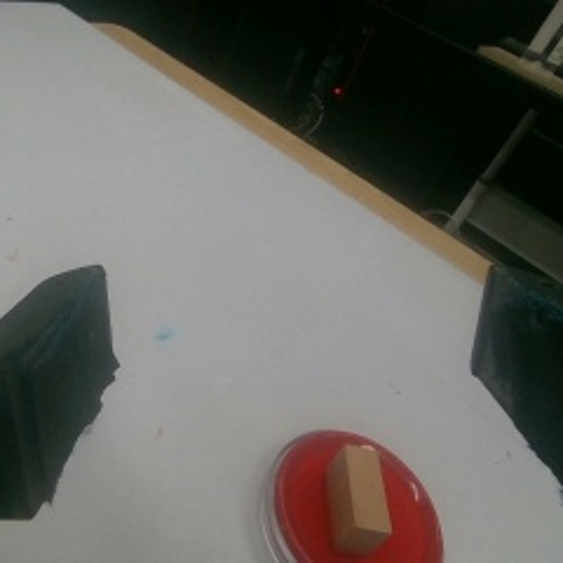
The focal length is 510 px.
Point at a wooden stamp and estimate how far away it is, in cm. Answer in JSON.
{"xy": [357, 498], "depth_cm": 19.1}
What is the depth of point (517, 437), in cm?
30.3
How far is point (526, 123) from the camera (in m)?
1.413
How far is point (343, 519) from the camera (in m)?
0.192
